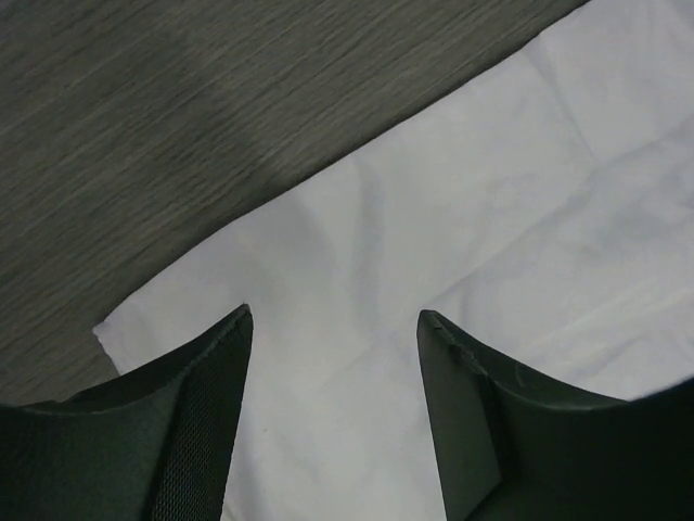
- How much more depth does the surface at (604, 152) have than the surface at (47, 52)?
A. 63.1 centimeters B. 13.6 centimeters C. 29.3 centimeters D. 6.3 centimeters
- D.
- At what distance from the camera does the surface at (265, 276) appear?
A. 131.0 centimeters B. 71.8 centimeters C. 39.4 centimeters D. 21.6 centimeters
- D.
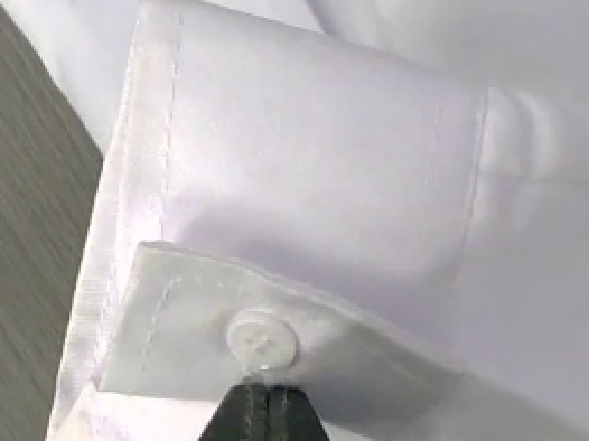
- How much more depth does the surface at (574, 86) have than the surface at (144, 318)?
A. 31.7 centimeters B. 9.1 centimeters C. 59.0 centimeters D. 17.0 centimeters
- B.
- At what distance from the camera does the surface at (384, 372) appear?
A. 6.2 centimeters B. 2.9 centimeters C. 28.4 centimeters D. 13.3 centimeters
- D.
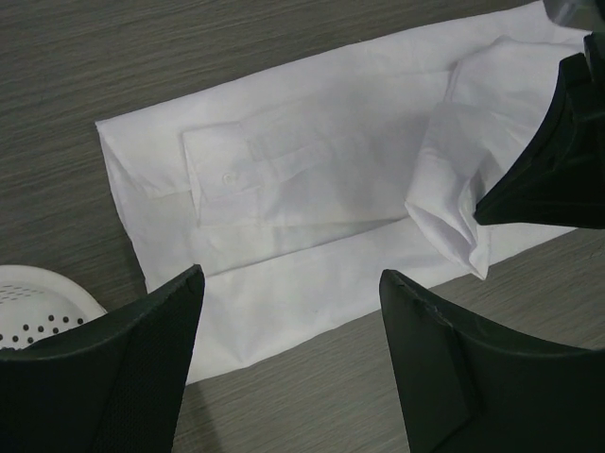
- At what distance from the camera does the surface at (49, 137) appear?
A. 34.6 centimeters B. 63.4 centimeters
- A.
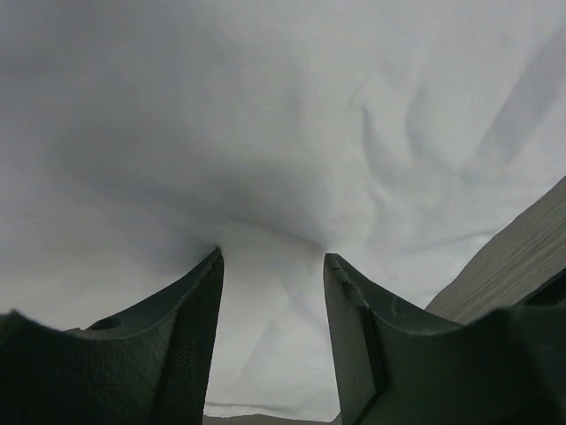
- At what distance from the camera does the surface at (156, 145) appear?
A. 18.0 centimeters B. 44.4 centimeters C. 28.3 centimeters D. 11.5 centimeters
- D.
